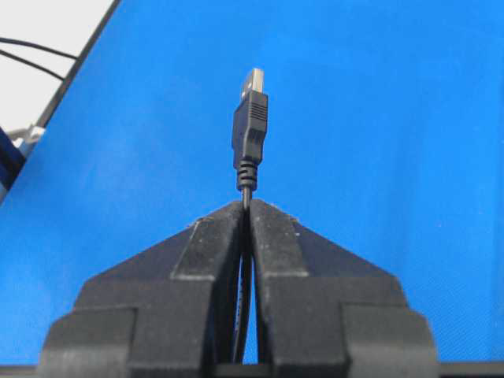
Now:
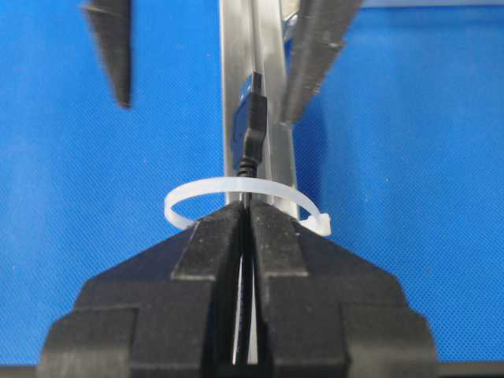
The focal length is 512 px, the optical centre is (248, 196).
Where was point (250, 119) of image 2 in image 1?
moved
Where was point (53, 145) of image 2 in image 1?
[358, 191]
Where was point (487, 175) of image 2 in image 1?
out of view
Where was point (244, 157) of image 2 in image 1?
moved
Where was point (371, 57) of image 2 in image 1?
out of view
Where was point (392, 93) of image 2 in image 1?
out of view
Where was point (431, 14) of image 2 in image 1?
out of view
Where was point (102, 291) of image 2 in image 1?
on the gripper
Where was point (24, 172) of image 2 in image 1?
[331, 209]
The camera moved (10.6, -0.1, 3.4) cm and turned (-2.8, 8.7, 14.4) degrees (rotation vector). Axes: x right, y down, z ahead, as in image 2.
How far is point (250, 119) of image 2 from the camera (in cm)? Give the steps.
Same point in image 1: it moved, so can't triangulate
Depth ≈ 14.8 cm
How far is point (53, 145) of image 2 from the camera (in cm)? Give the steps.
Same point in image 1: (358, 191)
Lens distortion: small
Without the rotation = (358, 191) rotated by (2.8, -8.7, -14.4) degrees = (272, 149)
Parallax in x = 272 - 53 = 219 px
Pixels from centre = 272 - 248 = 24 px
Depth = (focal length × move right - pixels from centre × move ahead) / parallax = (512 × 10.6 - 24 × 3.4) / 219 = (5427.2 - 81.6) / 219 = 5345.6 / 219 = 24.4 cm
